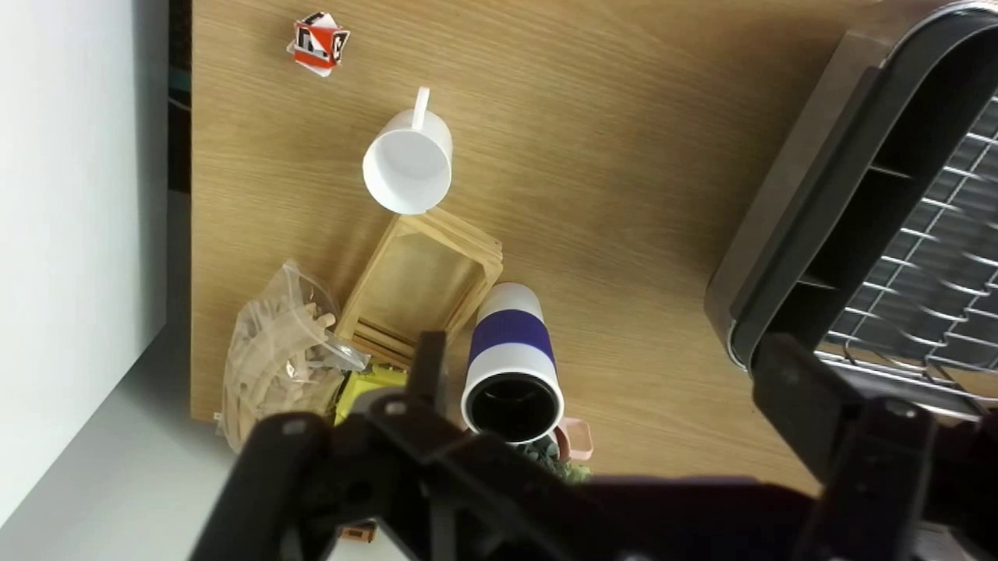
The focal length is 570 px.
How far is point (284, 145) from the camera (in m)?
0.541
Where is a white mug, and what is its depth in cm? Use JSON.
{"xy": [407, 158], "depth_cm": 47.4}
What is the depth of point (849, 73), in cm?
43.1
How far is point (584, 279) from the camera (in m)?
0.613
